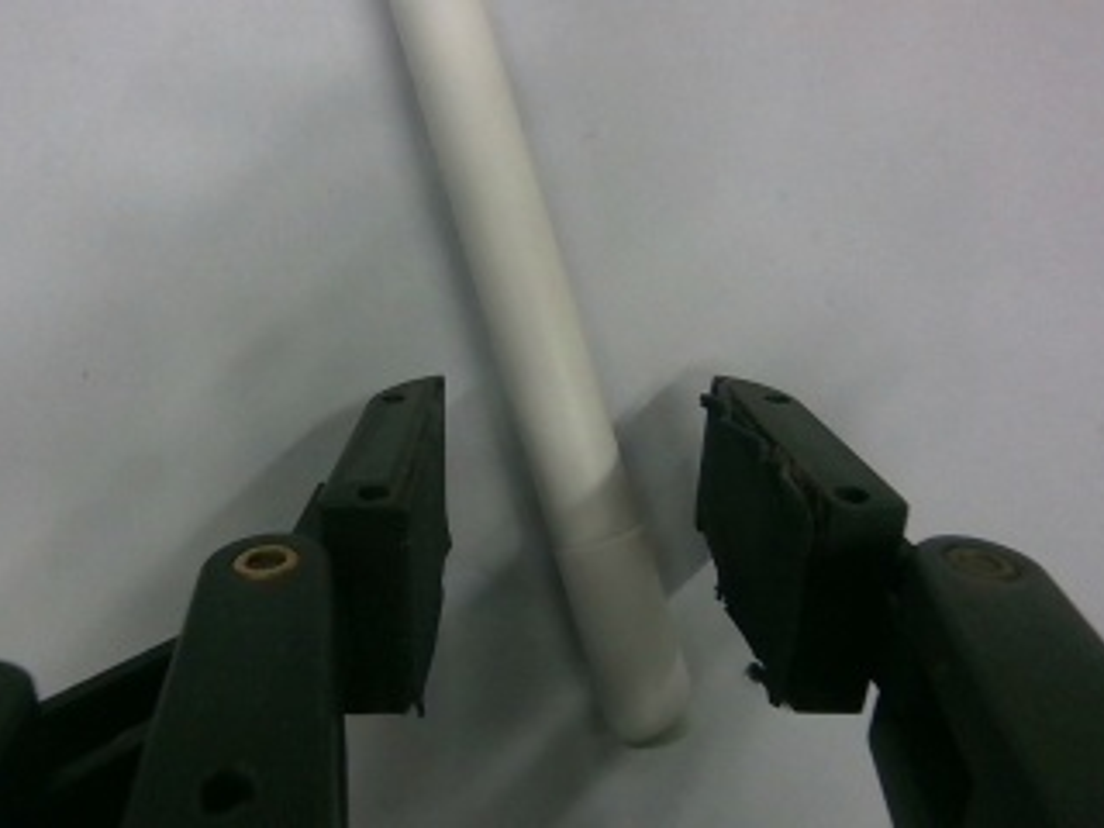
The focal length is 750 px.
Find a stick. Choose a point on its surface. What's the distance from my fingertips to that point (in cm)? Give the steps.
Where the fingertips would meet: at (571, 464), depth ≈ 11.4 cm
Stick: at (550, 346), depth ≈ 10.6 cm
Ahead = object depth − fingertip depth = 10.6 − 11.4 = -0.8 cm
Right of the fingertips ≈ -0.4 cm
Down from the fingertips ≈ -1.7 cm
Straight-line distance = √(ahead² + right² + down²) = √((-0.8)² + (-0.4)² + (-1.7)²) = 1.9 cm
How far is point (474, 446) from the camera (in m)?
0.114
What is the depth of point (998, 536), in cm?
11.4
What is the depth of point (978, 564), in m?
0.068
